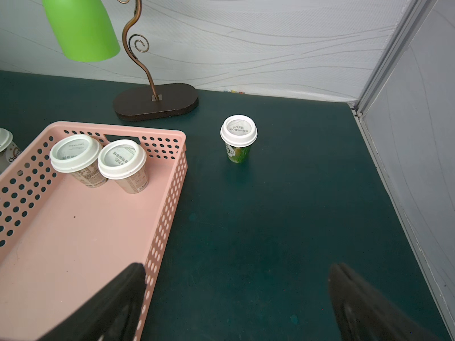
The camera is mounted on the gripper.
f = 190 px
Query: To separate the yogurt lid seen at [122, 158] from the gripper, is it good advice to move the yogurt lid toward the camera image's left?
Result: Yes.
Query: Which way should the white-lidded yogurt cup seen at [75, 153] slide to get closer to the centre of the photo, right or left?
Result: Right.
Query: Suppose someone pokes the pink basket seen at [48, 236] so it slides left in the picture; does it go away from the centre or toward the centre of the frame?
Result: Away from the centre.
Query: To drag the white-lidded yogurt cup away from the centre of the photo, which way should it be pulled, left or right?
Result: Left.
